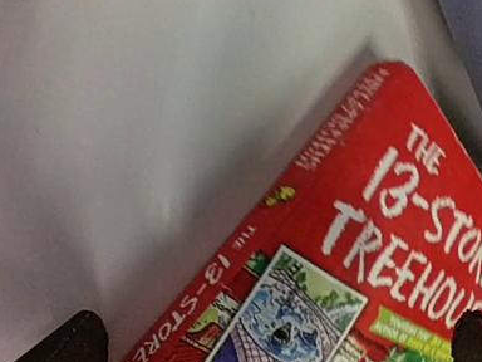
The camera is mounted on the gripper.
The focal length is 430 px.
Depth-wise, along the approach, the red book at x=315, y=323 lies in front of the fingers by 13 mm.
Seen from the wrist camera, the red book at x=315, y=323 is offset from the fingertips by 9 mm right.
